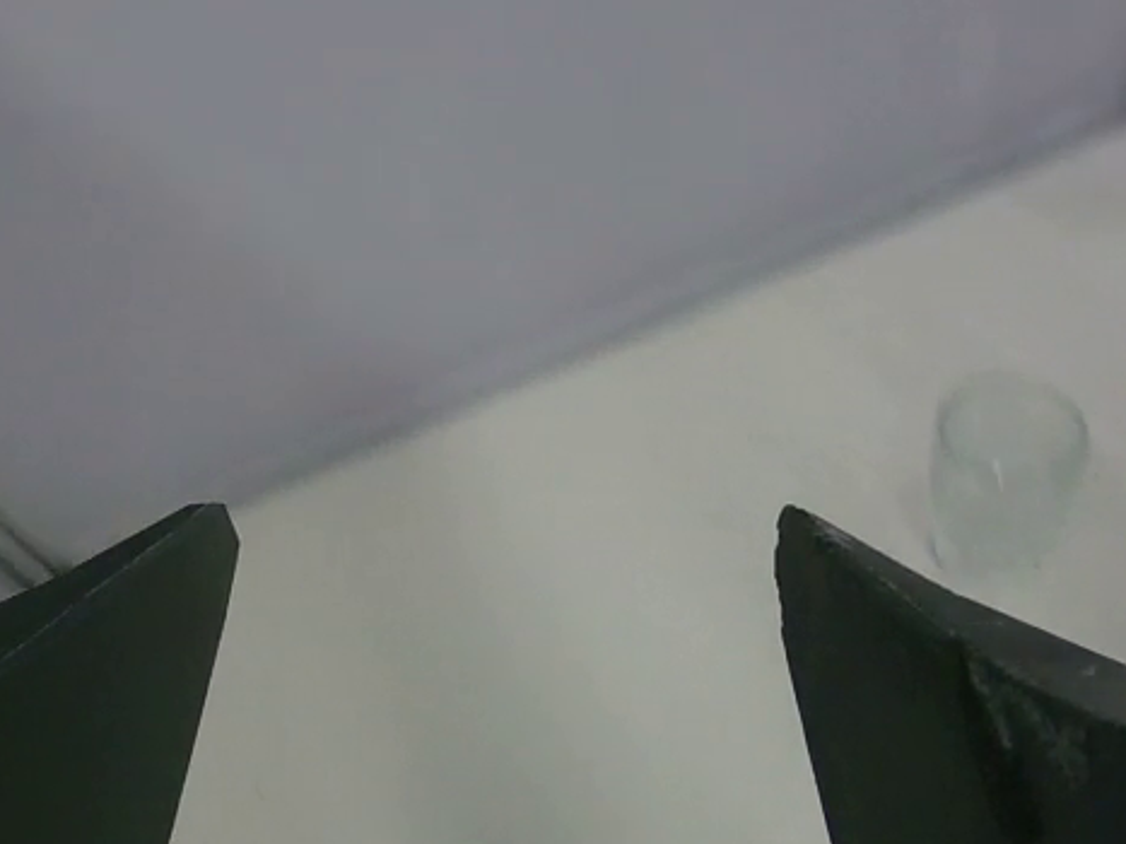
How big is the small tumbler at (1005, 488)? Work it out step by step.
Real span ~ 11.5 cm
Endpoints: (995, 571), (1020, 377)
Span in pixels = sqrt((1020 - 995)**2 + (571 - 377)**2) = 196 px
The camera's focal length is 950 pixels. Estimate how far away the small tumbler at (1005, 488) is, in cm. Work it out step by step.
Depth = focal length * real span / span in pixels = 950 * 11.5 / 196 = 55.7 cm
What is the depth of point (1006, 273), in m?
0.65
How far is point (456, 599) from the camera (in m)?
0.60
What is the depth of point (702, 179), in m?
0.71
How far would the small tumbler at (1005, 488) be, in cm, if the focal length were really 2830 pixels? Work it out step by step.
Depth = focal length * real span / span in pixels = 2830 * 11.5 / 196 = 166.0 cm
